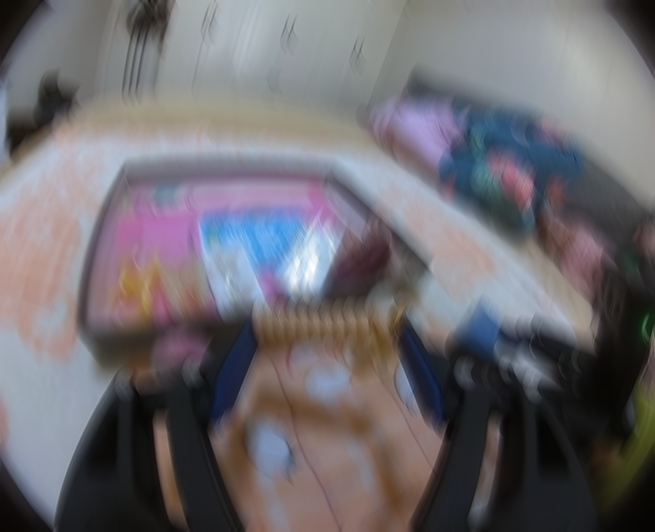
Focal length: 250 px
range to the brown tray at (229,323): 0.14 meters
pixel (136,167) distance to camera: 0.22 meters
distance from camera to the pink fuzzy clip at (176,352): 0.11 meters
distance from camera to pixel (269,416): 0.13 meters
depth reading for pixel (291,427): 0.12 meters
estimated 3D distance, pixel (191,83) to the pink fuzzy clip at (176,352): 2.66 meters
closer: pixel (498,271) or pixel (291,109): Pixel (498,271)
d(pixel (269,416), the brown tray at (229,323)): 0.06 meters
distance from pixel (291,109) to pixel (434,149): 0.81 meters
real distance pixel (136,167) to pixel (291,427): 0.31 meters
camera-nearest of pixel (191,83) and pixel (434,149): Pixel (434,149)
